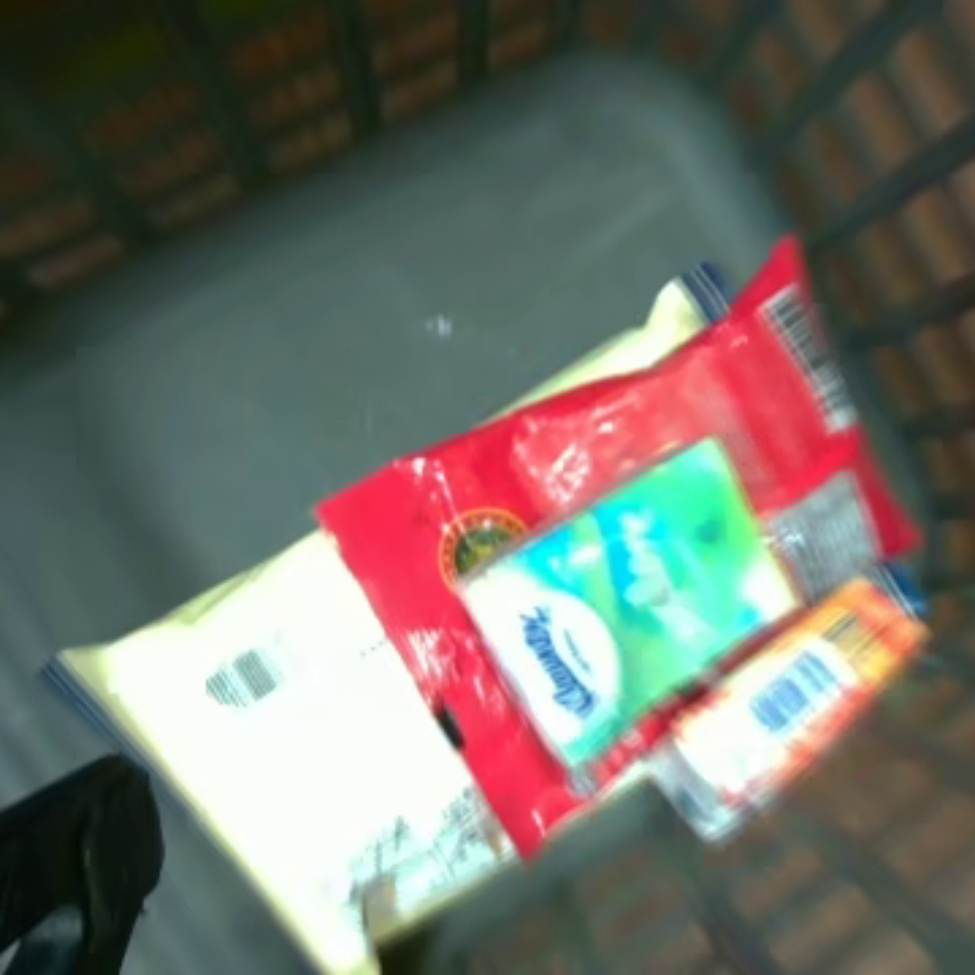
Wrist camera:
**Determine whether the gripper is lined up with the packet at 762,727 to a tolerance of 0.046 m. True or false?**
false

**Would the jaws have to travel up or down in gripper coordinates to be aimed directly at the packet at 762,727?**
down

